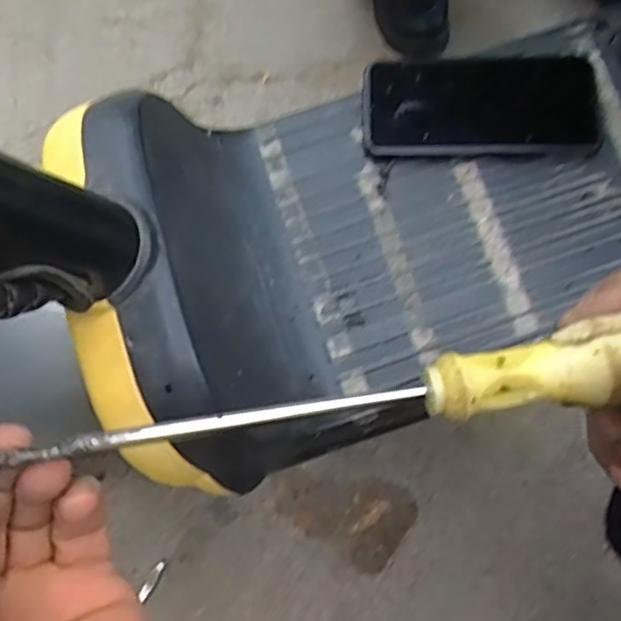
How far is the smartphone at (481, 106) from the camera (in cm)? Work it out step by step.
Edges: (361, 111), (598, 103)
Physical span across the line of sight ≈ 17.3 cm
Span in the image = sqrt((598 - 361)^2 + (111 - 103)^2) = 237 px
Focal length ≈ 640 px
Depth = focal length * physical span / span in the image = 640 * 17.3 / 237 = 46.7 cm
